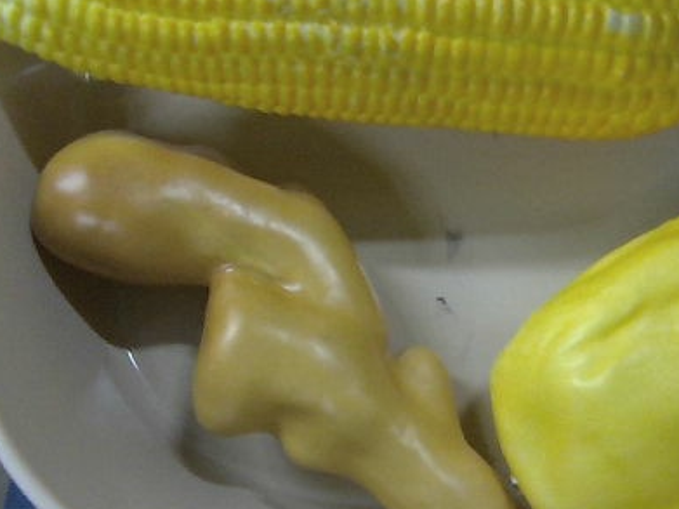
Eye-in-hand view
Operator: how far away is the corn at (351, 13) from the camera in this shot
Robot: It's about 6.9 inches away.
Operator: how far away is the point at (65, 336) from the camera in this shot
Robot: Its depth is about 7.8 inches.
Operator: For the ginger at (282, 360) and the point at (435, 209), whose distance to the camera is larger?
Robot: The point at (435, 209) is the farther one.
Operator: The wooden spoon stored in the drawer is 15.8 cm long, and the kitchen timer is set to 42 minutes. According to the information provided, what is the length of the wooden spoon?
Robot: 15.8 cm
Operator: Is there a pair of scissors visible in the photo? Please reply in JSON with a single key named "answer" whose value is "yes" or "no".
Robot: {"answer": "no"}
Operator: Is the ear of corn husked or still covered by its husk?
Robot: The visible part of the corn is husked, with its kernels exposed.
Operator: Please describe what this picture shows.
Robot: The picture shows a close view of a light-coloured container holding a glossy, knobbly tan object resembling ginger root, a yellow ear of corn and part of another smooth yellow item.
